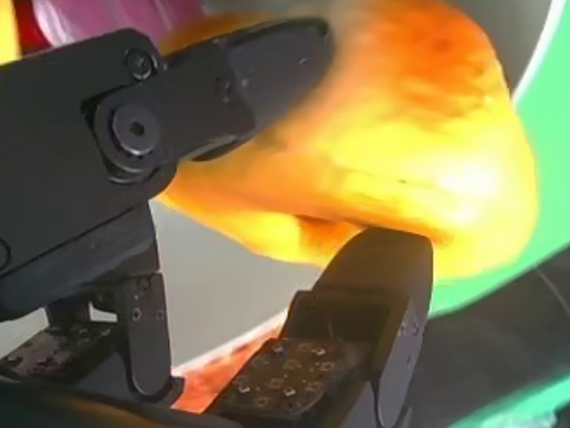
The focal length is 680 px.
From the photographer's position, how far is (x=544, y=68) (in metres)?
0.365

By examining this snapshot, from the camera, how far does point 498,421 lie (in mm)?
930

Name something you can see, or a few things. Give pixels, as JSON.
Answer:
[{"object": "roll", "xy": [420, 129]}]

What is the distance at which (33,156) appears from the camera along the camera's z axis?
7.5 centimetres

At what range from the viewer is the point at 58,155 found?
0.076 metres

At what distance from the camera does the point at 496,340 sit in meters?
0.910

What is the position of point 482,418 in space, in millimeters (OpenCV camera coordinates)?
(269, 279, 888)

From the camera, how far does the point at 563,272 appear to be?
0.959 metres

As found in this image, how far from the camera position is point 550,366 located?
2.965ft

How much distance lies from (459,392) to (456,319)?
0.100m

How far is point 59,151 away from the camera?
7.7 centimetres

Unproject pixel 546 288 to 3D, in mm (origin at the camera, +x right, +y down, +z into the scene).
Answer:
(374, 107, 948)
